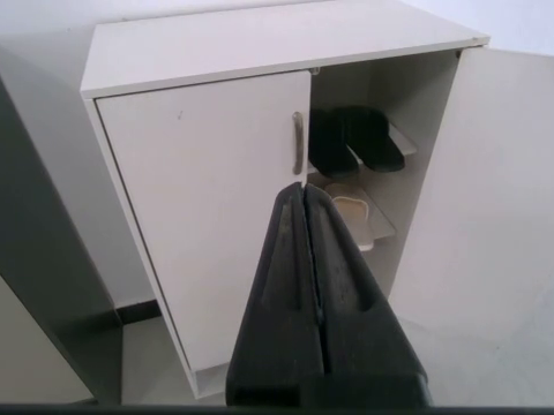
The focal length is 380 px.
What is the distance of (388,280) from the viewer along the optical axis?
31.81 inches

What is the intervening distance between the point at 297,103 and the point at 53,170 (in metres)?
0.512

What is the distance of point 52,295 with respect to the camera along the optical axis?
24.22 inches

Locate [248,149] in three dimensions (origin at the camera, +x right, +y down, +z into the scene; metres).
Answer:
(-0.035, -0.073, 0.473)

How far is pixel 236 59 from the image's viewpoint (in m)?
0.433

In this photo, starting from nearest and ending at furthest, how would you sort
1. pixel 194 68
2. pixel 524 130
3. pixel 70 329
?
pixel 194 68, pixel 524 130, pixel 70 329

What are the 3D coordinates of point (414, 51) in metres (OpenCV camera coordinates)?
(0.170, -0.192, 0.462)

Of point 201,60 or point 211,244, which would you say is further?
point 211,244

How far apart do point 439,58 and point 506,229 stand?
0.303 meters

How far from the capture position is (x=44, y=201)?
26.01 inches

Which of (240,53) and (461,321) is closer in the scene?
(240,53)

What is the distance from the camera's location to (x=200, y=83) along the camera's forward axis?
0.408m

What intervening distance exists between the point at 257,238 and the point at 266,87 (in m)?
0.234

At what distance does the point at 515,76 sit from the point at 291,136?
0.306 meters

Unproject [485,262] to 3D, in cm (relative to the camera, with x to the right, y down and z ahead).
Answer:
(37.4, 9.9, 66.9)

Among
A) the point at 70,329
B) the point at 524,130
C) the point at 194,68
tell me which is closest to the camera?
the point at 194,68

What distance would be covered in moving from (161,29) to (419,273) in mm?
633

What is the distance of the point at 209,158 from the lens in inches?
18.35

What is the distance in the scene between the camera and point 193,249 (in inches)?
21.80

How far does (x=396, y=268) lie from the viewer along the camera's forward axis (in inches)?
30.25

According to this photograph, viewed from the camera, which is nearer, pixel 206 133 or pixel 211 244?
pixel 206 133

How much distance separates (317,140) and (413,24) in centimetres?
21.8

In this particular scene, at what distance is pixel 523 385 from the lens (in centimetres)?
88.8
